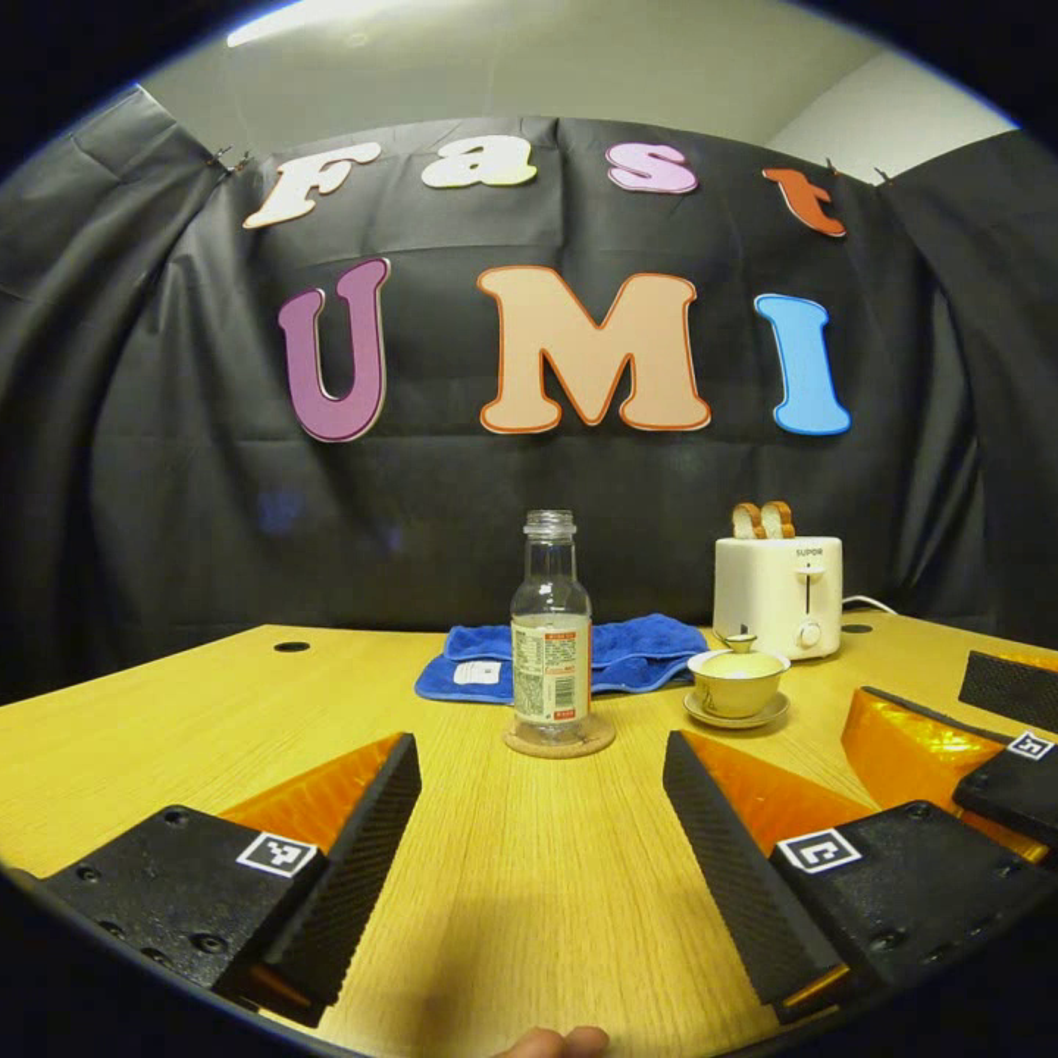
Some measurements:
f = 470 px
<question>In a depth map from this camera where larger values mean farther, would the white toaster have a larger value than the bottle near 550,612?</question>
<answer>Yes</answer>
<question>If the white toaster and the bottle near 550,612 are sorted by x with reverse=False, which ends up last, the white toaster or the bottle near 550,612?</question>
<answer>The white toaster</answer>
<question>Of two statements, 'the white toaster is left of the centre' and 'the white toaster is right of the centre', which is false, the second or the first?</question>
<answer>The first</answer>
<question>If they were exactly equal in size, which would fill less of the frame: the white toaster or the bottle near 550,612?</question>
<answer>The white toaster</answer>
